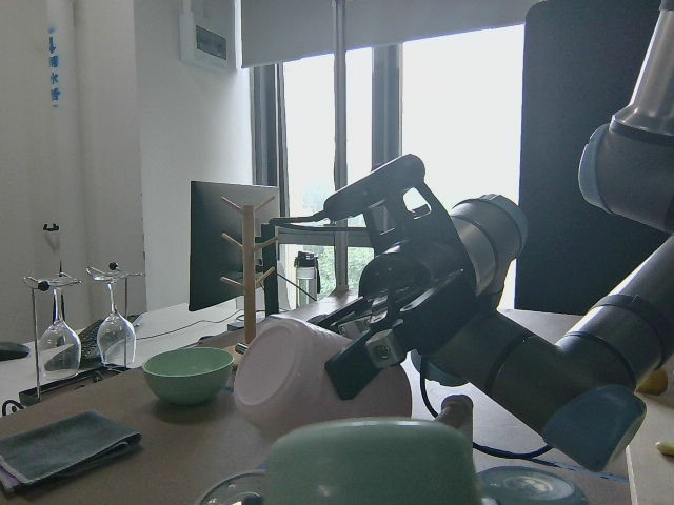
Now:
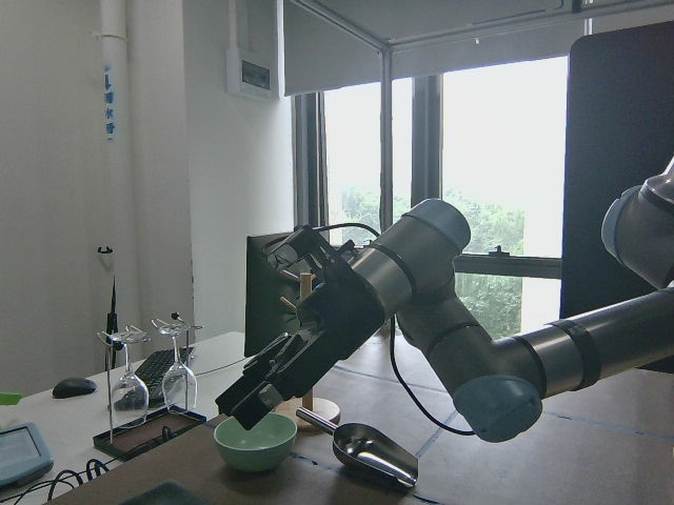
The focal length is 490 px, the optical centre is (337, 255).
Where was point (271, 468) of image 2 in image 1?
[204, 400]
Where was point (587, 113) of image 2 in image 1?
[543, 81]
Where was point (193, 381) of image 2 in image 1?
[131, 334]
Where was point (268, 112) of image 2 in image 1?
[224, 84]
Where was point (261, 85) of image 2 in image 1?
[217, 54]
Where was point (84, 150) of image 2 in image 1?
[28, 119]
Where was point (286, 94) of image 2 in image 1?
[244, 65]
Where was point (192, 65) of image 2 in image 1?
[142, 29]
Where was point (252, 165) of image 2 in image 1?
[208, 138]
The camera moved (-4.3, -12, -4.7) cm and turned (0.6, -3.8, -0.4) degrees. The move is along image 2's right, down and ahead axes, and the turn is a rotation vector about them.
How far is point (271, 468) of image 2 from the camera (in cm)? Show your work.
In image 1: (204, 400)
Lens distortion: small
Corrected for the turn = (204, 400) rotated by (-0.6, 3.8, 0.4) degrees = (237, 402)
Shift in y = 402 - 468 = -66 px
Pixels from centre = 402 - 255 = 147 px
Depth = (focal length · move down - pixels from centre · move ahead) / shift = (490 · (-12) - 147 · (-4.7)) / (-66) = (-5880 - (-690.9)) / (-66) = -5189.1 / (-66) = 78.6 cm
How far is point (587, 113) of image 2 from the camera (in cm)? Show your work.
In image 1: (543, 81)
Lens distortion: small
Corrected for the turn = (543, 81) rotated by (-0.6, 3.8, 0.4) degrees = (583, 83)
Shift in y = 83 - 113 = -30 px
Pixels from centre = 83 - 255 = -172 px
Depth = (focal length · move down - pixels from centre · move ahead) / shift = (490 · (-12) - (-172) · (-4.7)) / (-30) = (-5880 - 808.4) / (-30) = -6688.4 / (-30) = 222.9 cm
